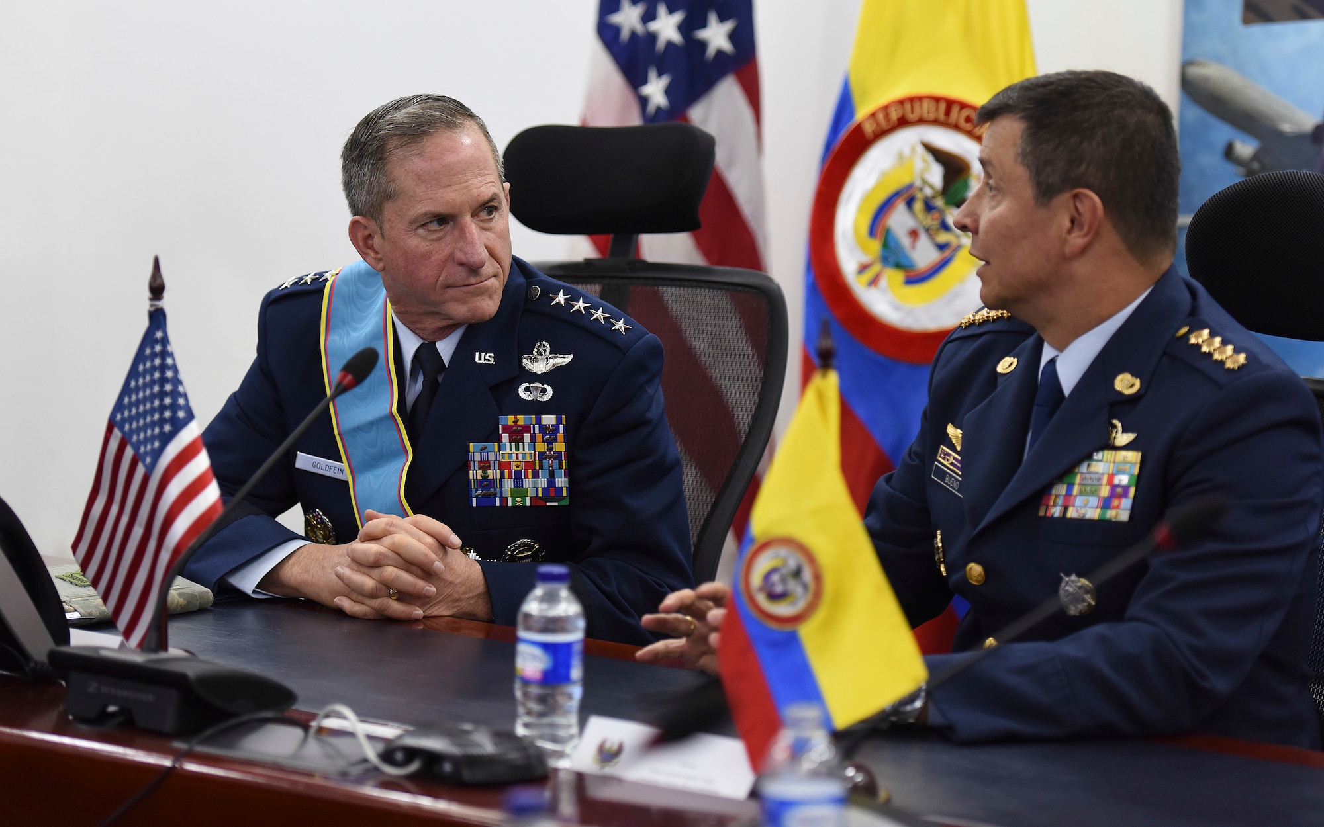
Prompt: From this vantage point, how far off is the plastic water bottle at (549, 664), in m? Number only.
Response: 1.91

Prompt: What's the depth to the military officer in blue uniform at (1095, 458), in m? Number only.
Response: 2.31

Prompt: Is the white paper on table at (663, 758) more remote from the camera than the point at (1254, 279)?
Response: No

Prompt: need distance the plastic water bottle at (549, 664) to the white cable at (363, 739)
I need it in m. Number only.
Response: 0.20

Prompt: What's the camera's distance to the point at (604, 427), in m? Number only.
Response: 2.86

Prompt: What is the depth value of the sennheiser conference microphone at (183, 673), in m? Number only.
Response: 1.90

